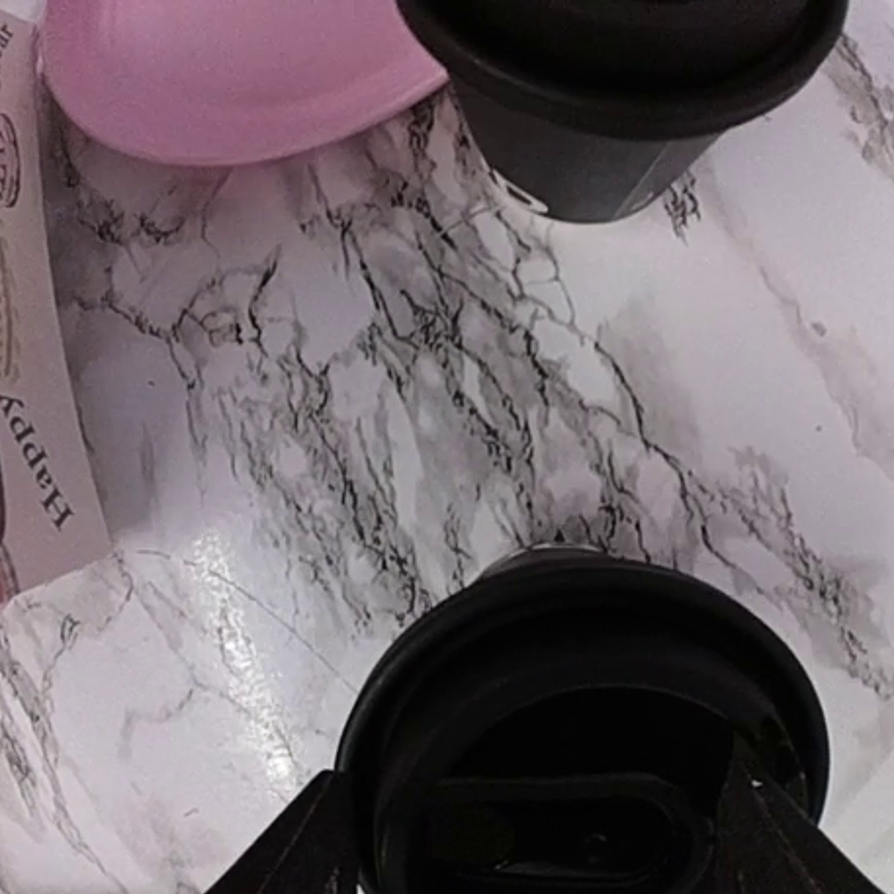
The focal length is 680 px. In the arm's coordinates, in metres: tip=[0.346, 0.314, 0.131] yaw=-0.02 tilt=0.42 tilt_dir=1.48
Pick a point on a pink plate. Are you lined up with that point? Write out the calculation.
Pink plate: at (196, 83)
Going straight down, the gripper lands at: (537, 806)
Gap right in the picture ≈ -0.114 m
Gap up in the picture ≈ 0.187 m
Picture right, in the arm's axes = (cos(yaw), sin(yaw)) = (cos(-0.02), sin(-0.02)) = (1.000, -0.020)
Picture up, in the arm's axes = (-sin(yaw), cos(yaw)) = (0.020, 1.000)
Move = gap right × picture right + gap up × picture up = -0.114 × (1.000, -0.020) + 0.187 × (0.020, 1.000) = (-0.110, 0.189) m
New position = tip + move = (0.346, 0.314) + (-0.110, 0.189) = (0.236, 0.503) m
Distance to move = √((-0.110)² + 0.189²) = 0.219 m
Lined up (within 0.02 m)? 0.219 ≥ 0.02, so no
